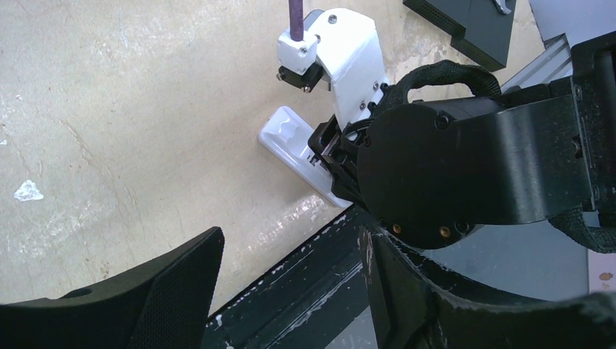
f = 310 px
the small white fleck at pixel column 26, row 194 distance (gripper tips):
24.3 centimetres
